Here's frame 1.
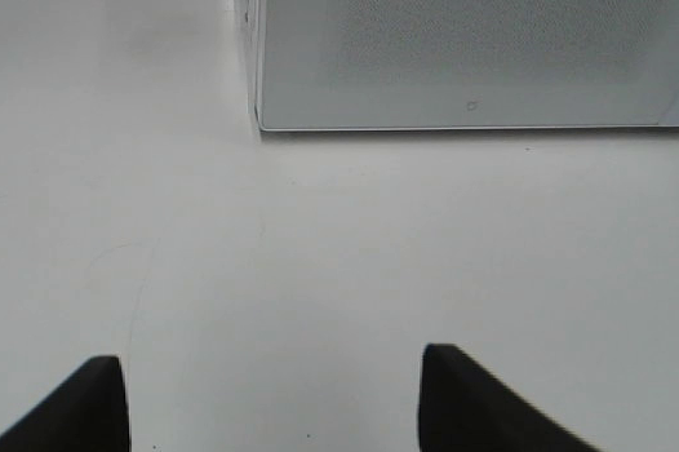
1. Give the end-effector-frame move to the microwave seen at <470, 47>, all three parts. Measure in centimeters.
right: 14.3, up: 4.6, forward: 36.7
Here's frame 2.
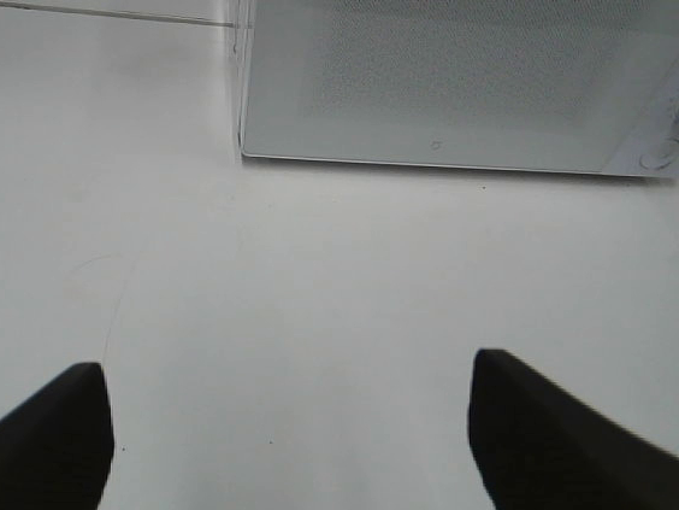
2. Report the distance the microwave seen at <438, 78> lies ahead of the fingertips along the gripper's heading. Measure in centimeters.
39.1
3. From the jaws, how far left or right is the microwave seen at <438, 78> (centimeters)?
right: 12.2
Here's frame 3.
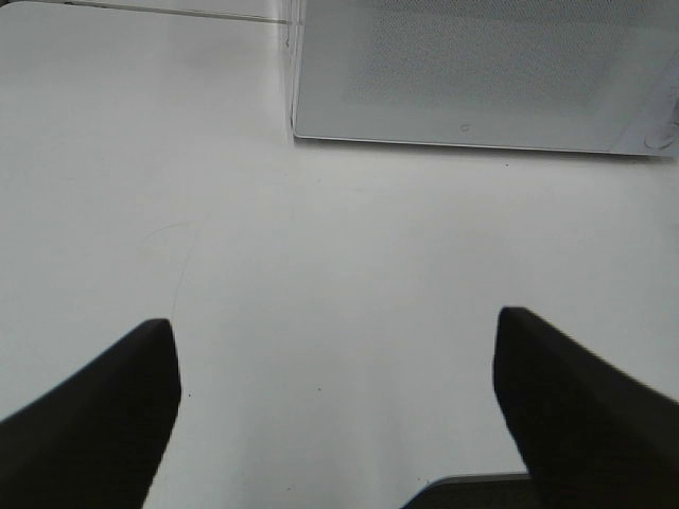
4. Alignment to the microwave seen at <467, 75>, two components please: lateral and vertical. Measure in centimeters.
right: 12.4, up: 3.5
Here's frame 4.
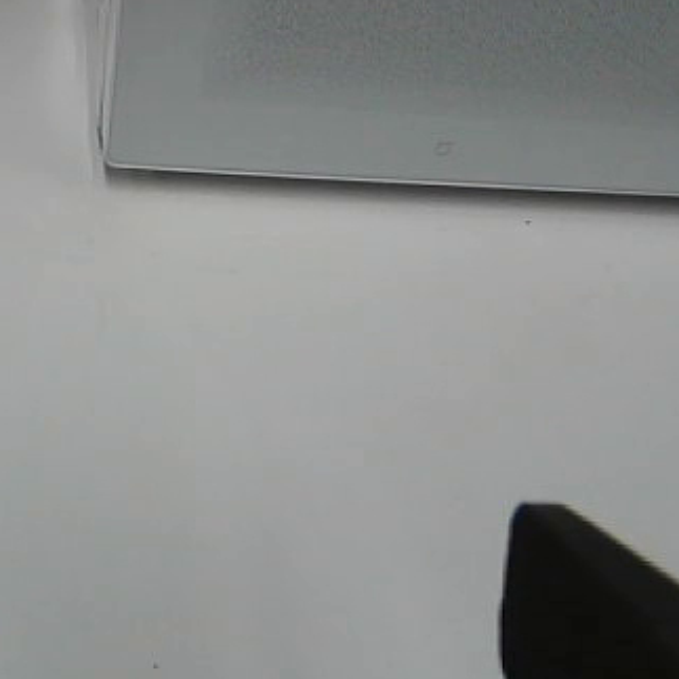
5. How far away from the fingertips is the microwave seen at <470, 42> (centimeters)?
41.7
